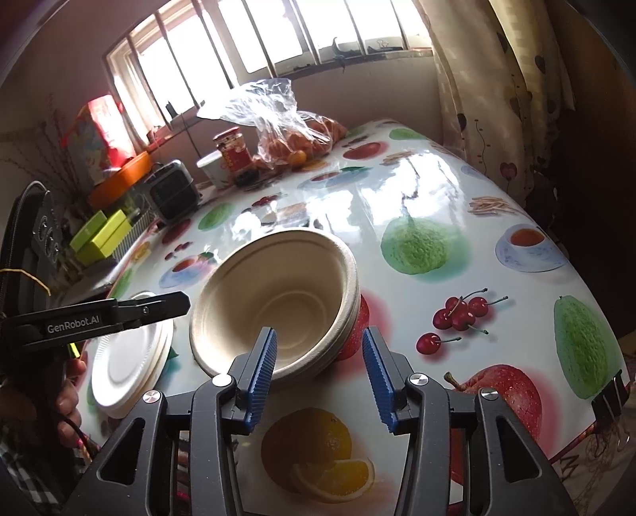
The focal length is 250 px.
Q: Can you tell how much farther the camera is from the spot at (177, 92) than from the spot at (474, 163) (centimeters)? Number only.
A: 15.8
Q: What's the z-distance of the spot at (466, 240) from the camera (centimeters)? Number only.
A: 21.2
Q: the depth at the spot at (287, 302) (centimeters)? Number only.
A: 21.3
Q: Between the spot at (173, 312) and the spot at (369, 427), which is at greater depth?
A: spot at (173, 312)
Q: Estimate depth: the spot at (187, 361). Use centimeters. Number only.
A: 21.8
